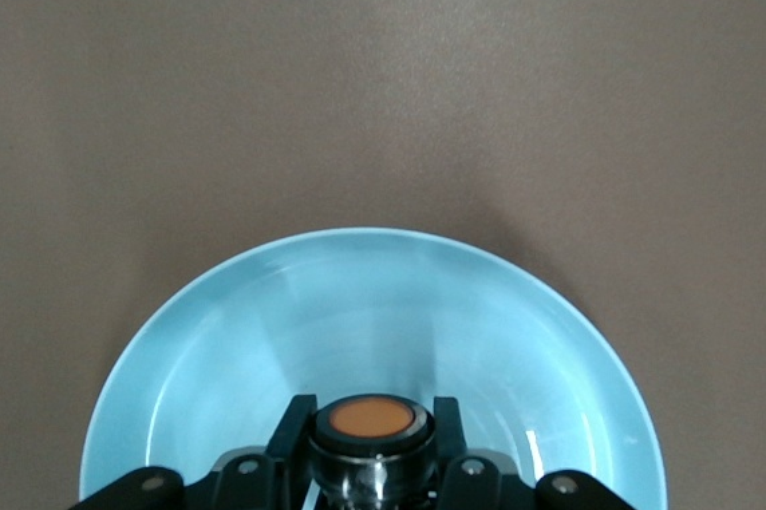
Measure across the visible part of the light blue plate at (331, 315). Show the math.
Real size ≈ 16.0 cm
Opposite edges: (121, 357), (632, 383)
Size in the image = √((632 - 121)² + (383 - 357)²) = 512 px
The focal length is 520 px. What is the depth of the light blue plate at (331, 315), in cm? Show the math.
Distance = focal length · real size / size in the image = 520 · 16.0 / 512 = 16.2 cm
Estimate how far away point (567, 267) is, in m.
0.17
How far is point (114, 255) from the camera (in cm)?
17.7
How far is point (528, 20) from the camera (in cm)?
16.7
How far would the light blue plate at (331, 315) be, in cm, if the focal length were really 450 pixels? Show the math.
Distance = focal length · real size / size in the image = 450 · 16.0 / 512 = 14.1 cm
